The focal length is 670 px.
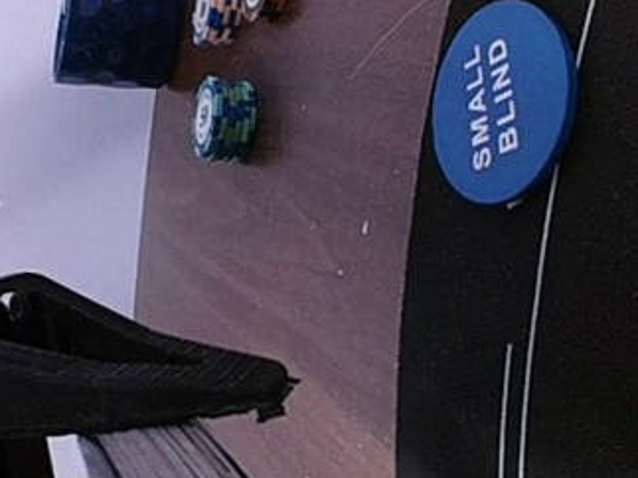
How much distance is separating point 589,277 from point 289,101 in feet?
0.578

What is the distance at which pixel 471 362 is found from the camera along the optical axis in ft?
0.526

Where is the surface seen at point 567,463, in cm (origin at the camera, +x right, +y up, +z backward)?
(5.2, -4.6, -12.8)

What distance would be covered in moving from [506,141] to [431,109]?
3.7 centimetres

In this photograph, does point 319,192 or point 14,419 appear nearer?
point 14,419

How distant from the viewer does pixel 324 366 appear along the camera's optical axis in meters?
0.236

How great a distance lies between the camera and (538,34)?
13.8cm

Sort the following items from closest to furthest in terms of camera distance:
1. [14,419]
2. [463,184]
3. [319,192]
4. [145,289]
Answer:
1. [14,419]
2. [463,184]
3. [319,192]
4. [145,289]

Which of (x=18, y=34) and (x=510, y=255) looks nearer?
(x=510, y=255)

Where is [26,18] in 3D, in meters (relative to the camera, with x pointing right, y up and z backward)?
(-0.253, 0.194, -0.526)

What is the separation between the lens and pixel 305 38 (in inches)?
10.57

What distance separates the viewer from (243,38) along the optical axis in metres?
0.339

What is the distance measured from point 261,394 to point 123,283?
0.528 metres

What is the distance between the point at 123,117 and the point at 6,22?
13.8cm

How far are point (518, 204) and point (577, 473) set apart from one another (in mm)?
61

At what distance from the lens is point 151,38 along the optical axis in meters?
0.452

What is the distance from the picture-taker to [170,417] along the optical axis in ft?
0.354

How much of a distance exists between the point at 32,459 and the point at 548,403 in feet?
0.412

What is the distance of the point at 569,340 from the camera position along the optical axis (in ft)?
0.432

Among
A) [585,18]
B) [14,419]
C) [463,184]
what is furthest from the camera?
[463,184]

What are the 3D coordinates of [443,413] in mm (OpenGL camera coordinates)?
(33, -45, -168)

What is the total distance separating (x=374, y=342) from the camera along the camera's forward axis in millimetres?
207
